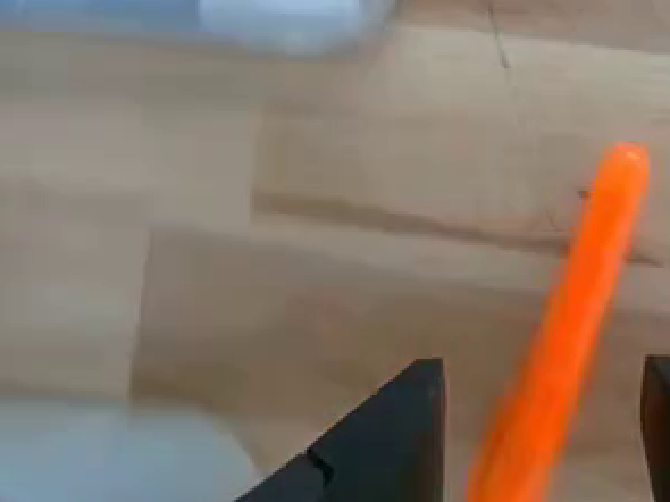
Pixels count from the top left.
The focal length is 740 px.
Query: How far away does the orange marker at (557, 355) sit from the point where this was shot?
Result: ~15.3 cm
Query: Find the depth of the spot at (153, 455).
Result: ~17.3 cm
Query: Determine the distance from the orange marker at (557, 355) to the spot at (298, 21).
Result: ~9.5 cm
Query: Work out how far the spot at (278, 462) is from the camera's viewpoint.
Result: ~17.2 cm
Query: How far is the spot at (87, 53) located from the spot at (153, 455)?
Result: ~9.4 cm
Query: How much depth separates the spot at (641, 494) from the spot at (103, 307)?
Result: ~2.7 cm
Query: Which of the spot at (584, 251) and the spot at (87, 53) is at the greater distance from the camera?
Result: the spot at (87, 53)
